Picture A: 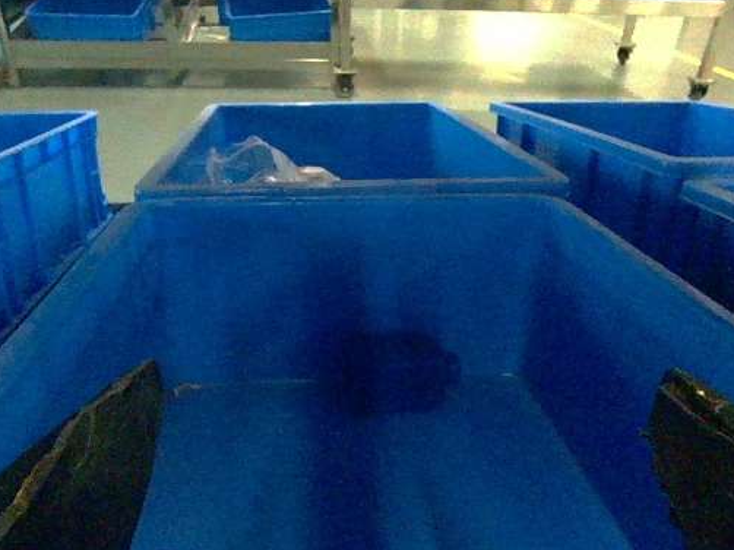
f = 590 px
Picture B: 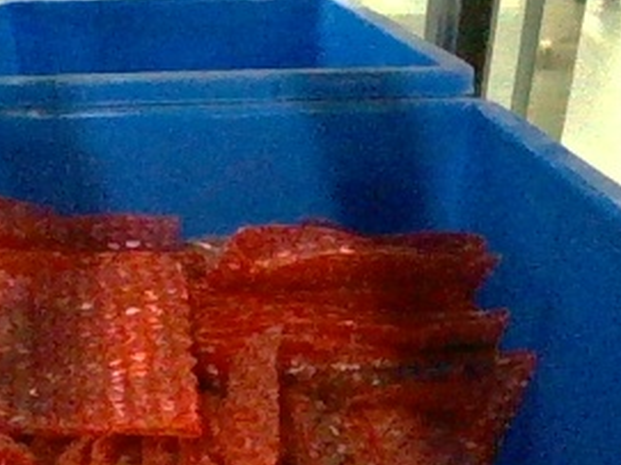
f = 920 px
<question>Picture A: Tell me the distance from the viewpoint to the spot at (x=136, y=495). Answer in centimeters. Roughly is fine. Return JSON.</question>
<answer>{"value_cm": 9}</answer>
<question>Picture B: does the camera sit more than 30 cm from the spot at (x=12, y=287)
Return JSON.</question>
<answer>{"value": true}</answer>
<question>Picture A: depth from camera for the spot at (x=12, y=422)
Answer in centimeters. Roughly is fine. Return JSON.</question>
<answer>{"value_cm": 22}</answer>
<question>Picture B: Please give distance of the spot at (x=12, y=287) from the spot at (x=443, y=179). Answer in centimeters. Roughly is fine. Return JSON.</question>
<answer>{"value_cm": 25}</answer>
